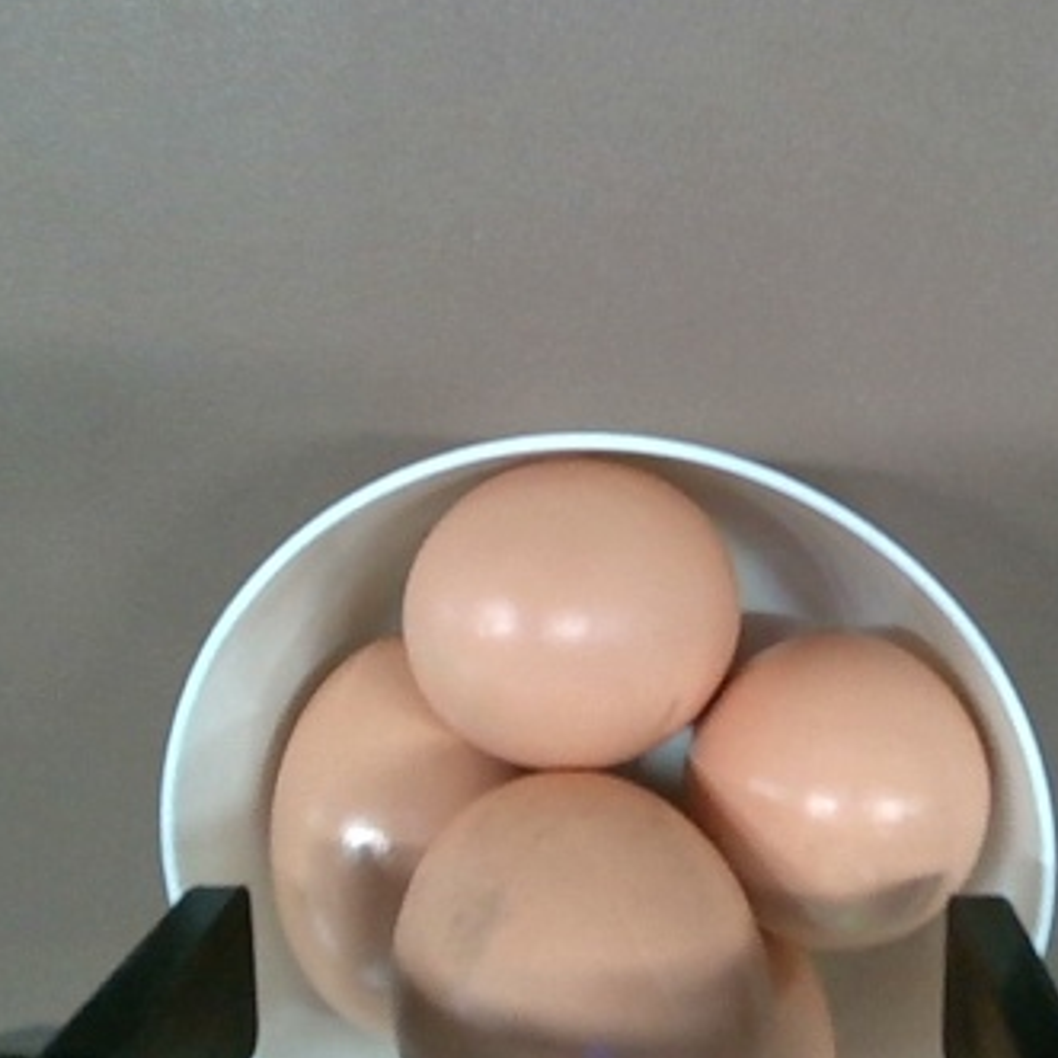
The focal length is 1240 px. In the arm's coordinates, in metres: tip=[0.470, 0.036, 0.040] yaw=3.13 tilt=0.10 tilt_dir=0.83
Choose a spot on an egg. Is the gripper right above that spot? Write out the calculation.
Egg: pixel (583, 986)
Going straight down, the gripper lands at: (610, 925)
Gap right in the picture ≈ 0.000 m
Gap up in the picture ≈ 0.009 m (measured in the arm's xy plane; from this camera angle, the point appears below the landing spot)
Picture right, in the arm's axes = (cos(yaw), sin(yaw)) = (cos(3.13), sin(3.13)) = (-1.000, 0.012)
Picture up, in the arm's axes = (-sin(yaw), cos(yaw)) = (-0.012, -1.000)
Move = gap right · picture right + gap up · picture up = 0.000 · (-1.000, 0.012) + 0.009 · (-0.012, -1.000) = (0.000, -0.009) m
Target = tip + move = (0.470, 0.036) + (0.000, -0.009) = (0.470, 0.027) m
Length of the move = √(0.000² + (-0.009)²) = 0.009 m
Lined up (within 0.02 m)? 0.009 < 0.02, so yes
